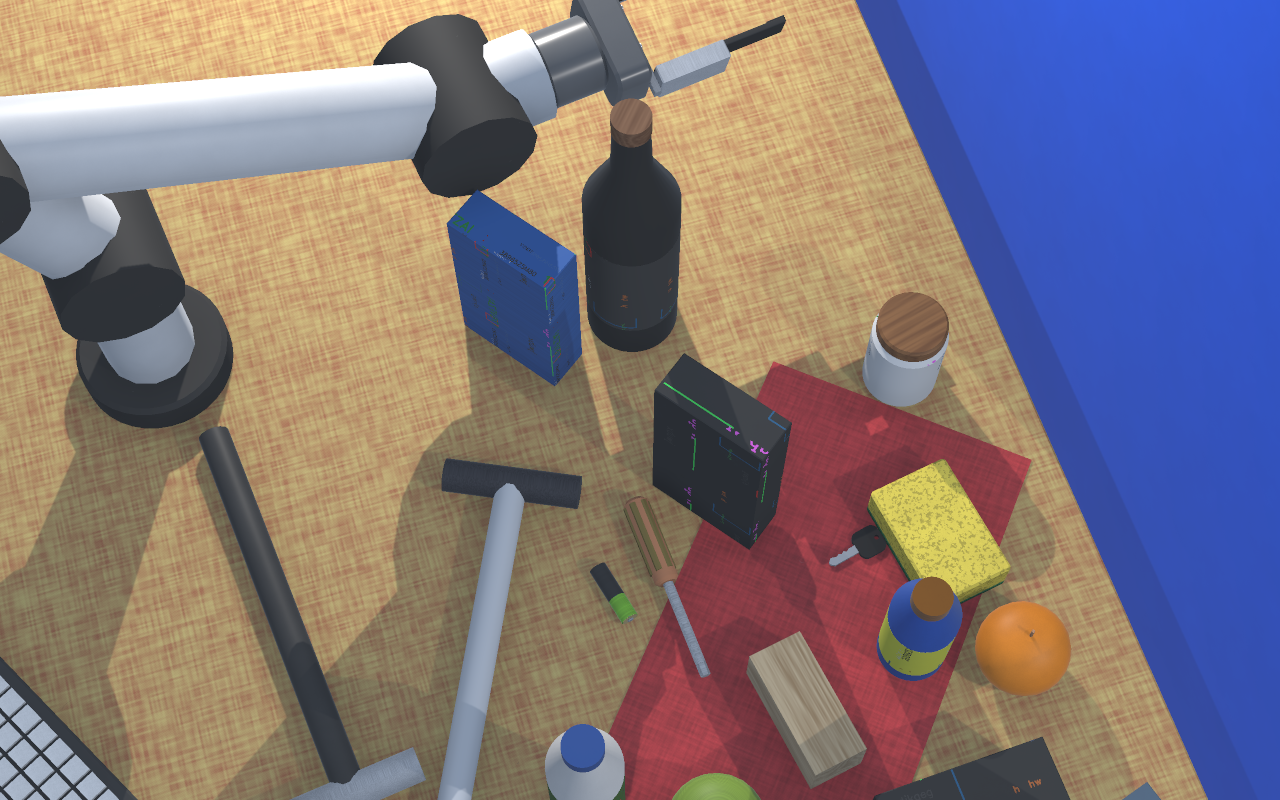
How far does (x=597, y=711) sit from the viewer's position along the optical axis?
1.496m

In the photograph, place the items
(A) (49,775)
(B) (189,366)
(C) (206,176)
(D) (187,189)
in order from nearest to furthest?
(C) (206,176) < (A) (49,775) < (B) (189,366) < (D) (187,189)

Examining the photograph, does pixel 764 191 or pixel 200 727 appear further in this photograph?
pixel 764 191

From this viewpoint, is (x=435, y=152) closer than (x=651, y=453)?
Yes

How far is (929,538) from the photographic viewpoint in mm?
1517

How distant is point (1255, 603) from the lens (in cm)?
172.1

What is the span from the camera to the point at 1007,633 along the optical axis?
4.778 feet

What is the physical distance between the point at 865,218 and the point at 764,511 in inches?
12.32

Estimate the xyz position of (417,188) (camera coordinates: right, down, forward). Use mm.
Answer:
(-194, -184, 1689)

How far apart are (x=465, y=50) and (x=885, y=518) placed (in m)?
0.486

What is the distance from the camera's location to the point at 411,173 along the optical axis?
1.695 meters

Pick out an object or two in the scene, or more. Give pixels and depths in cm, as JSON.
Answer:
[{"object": "jar", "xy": [906, 349], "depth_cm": 151.4}]

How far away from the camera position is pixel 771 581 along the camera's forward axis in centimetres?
153.8

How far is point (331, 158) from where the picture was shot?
4.597 feet

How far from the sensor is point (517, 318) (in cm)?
154.0

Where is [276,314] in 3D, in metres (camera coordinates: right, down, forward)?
(-0.307, -0.072, 1.638)

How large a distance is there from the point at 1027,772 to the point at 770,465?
0.287m

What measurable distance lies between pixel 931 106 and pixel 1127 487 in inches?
20.57
